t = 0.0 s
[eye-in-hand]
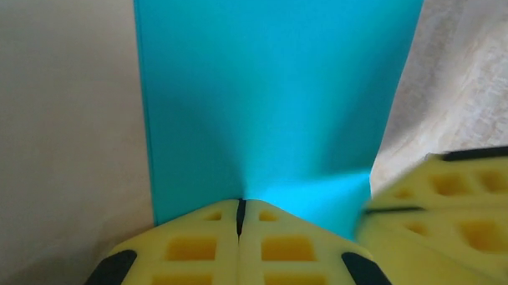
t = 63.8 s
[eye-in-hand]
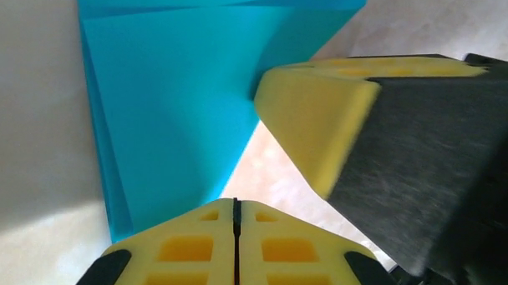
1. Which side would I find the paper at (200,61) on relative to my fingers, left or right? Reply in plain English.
That's left.
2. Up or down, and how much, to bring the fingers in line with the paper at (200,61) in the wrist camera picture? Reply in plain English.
Just 3.9 cm up.
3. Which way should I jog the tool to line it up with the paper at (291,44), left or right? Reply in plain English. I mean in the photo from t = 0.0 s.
Right, as far as I can tell.
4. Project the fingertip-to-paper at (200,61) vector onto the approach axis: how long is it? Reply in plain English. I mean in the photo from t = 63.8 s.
2.2 cm or so.
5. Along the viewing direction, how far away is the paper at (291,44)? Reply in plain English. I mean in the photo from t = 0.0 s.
7.0 cm.
